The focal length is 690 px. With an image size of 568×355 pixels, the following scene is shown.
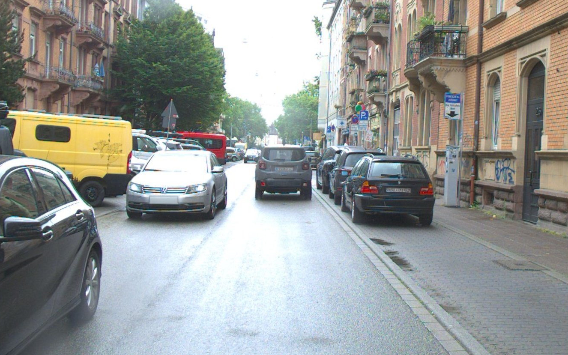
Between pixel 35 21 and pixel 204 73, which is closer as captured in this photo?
pixel 35 21

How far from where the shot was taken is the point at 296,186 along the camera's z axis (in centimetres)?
2102

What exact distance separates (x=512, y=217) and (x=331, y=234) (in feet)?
19.7

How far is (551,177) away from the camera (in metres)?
14.5

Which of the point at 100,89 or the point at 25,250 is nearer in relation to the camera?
the point at 25,250

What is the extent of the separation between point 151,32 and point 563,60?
146ft

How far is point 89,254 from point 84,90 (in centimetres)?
4407

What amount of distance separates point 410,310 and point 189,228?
7413mm

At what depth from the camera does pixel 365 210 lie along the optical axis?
575 inches

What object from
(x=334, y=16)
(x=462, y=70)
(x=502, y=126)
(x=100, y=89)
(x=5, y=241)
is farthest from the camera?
(x=334, y=16)

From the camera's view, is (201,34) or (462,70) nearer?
(462,70)

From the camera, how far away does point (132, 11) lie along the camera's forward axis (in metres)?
66.0

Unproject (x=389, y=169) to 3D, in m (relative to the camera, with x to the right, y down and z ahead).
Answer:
(2.20, -0.15, 14.43)

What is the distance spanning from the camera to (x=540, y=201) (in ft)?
48.9

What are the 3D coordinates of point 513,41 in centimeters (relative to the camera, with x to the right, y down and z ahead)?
(558, -314, 1655)

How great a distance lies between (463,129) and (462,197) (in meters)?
2.05

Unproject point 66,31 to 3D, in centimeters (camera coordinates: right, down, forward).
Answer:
(-1380, -881, 4400)

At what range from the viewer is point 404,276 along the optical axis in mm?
8534

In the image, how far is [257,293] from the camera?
7.41m

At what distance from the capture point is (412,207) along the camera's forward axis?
558 inches

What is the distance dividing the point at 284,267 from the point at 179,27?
47.1 metres

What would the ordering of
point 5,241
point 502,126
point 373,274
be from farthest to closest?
1. point 502,126
2. point 373,274
3. point 5,241

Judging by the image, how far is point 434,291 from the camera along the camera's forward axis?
750 cm
